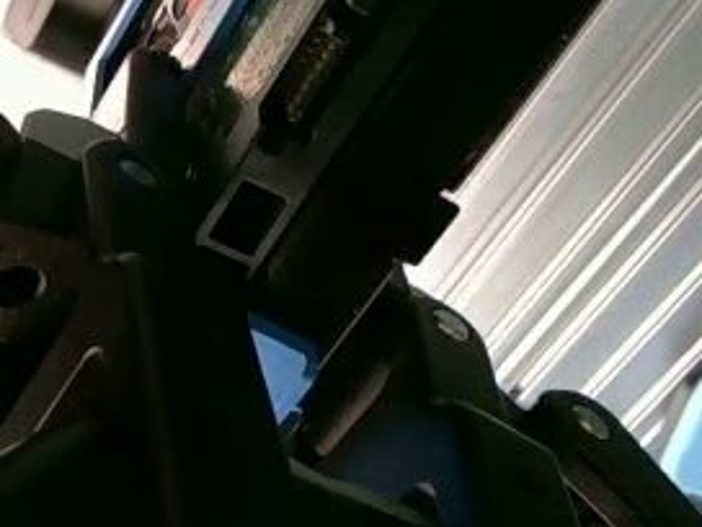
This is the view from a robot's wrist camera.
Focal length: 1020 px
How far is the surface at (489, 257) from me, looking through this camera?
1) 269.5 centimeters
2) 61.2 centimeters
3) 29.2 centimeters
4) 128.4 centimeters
2
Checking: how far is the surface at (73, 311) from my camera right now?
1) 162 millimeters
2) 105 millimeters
2
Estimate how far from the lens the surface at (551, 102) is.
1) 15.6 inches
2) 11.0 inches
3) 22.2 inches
3
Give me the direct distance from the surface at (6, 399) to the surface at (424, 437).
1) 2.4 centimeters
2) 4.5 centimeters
2
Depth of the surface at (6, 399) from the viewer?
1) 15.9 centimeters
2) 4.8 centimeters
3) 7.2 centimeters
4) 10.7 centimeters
4
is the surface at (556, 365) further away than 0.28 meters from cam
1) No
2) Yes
2
